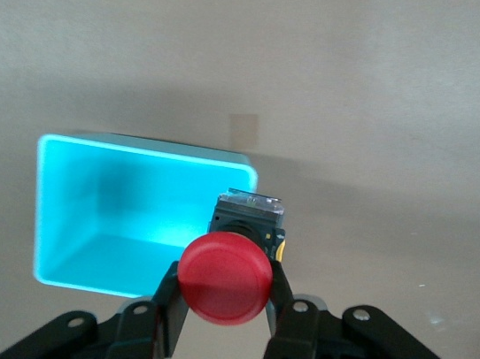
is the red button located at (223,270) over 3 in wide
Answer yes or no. no
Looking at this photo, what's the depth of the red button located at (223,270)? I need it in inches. I'd estimate 5.3 in.
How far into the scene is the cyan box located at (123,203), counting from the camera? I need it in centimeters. Depth: 31.3 cm.
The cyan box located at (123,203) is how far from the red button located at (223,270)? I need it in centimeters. Straight line: 20.7 cm.
